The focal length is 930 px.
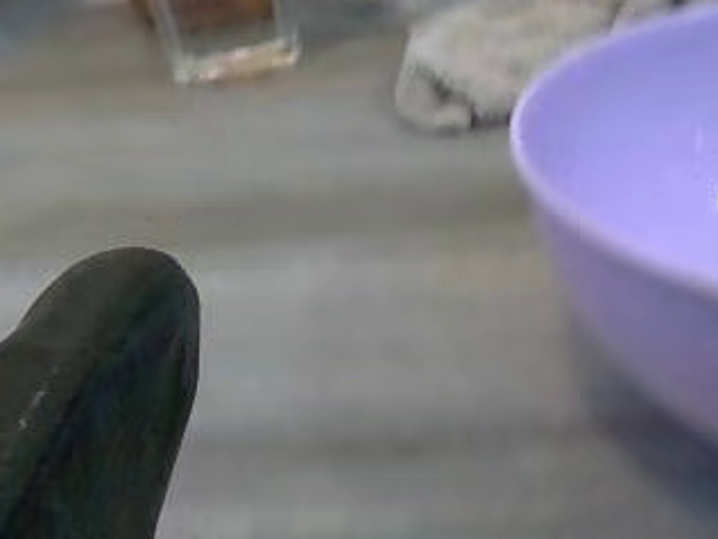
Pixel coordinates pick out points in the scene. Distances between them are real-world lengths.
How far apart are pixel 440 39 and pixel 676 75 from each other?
143 mm

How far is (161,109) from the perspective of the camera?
1.322 ft

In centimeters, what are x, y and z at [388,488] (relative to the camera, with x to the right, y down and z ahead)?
(0.6, 4.4, 18.9)

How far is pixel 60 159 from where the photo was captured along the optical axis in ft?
1.22

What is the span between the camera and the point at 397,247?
269 millimetres

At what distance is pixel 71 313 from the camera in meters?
0.08

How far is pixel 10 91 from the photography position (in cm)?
45.8

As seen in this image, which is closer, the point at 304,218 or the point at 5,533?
the point at 5,533

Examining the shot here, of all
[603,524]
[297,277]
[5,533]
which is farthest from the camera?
[297,277]

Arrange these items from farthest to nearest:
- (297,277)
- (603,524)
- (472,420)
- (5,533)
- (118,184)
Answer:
(118,184)
(297,277)
(472,420)
(603,524)
(5,533)

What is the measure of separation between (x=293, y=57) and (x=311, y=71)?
0.063ft

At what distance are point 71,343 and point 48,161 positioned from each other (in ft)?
1.02

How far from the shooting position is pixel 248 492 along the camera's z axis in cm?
19.5

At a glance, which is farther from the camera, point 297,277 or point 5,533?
point 297,277

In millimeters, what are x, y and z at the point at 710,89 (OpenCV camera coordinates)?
(90, -46, 228)

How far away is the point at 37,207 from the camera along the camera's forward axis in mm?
336

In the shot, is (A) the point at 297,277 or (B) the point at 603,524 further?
(A) the point at 297,277

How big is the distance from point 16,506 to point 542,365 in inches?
6.41

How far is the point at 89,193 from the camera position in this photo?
33.8cm

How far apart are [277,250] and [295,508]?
0.11 meters

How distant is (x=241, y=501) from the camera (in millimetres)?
193

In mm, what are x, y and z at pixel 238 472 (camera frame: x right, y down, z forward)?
(-25, 43, 200)

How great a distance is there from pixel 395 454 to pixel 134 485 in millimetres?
116
